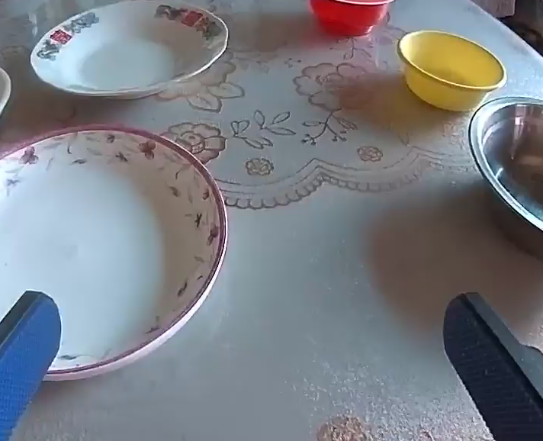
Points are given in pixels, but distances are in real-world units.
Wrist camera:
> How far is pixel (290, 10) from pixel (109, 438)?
53.5 centimetres
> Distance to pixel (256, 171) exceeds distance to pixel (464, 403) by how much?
11.8 centimetres
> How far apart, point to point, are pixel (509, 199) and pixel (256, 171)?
19.0 centimetres
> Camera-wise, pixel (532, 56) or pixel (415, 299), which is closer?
pixel (415, 299)
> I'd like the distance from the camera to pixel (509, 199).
28.3 centimetres
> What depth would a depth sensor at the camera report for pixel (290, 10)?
56.9 centimetres
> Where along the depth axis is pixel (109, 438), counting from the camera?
22.2 centimetres
